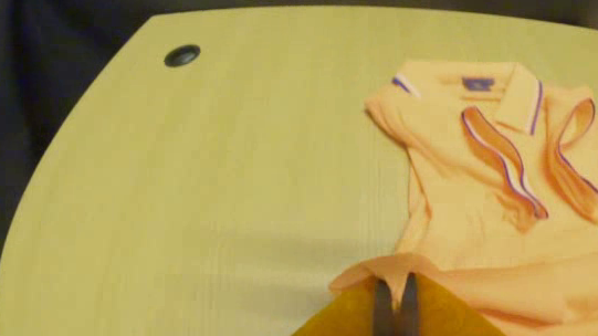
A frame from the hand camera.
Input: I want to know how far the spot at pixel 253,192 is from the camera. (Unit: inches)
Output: 13.3
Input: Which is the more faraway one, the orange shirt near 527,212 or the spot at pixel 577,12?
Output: spot at pixel 577,12
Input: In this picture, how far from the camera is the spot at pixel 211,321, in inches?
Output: 10.3
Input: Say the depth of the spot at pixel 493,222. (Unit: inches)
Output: 10.3
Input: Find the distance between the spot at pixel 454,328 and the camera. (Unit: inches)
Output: 3.9
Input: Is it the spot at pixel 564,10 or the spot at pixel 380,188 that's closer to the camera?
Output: spot at pixel 380,188
